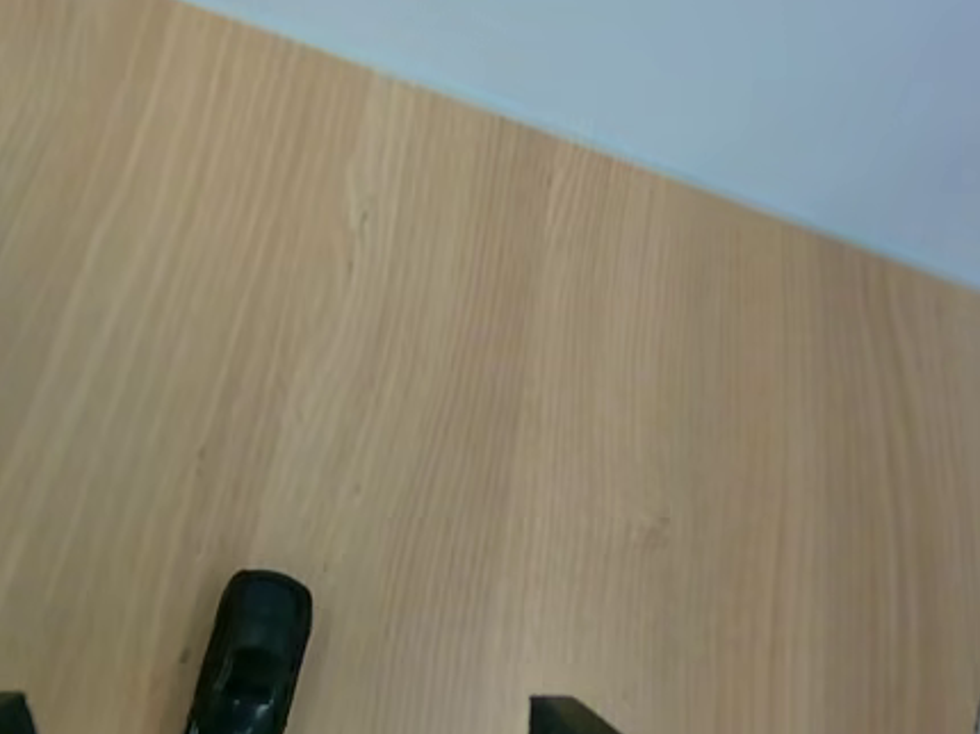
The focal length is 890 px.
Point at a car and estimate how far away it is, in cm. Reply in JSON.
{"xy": [245, 689], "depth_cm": 24.8}
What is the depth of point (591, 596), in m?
0.31
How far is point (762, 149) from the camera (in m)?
0.37
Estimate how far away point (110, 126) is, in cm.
32.1
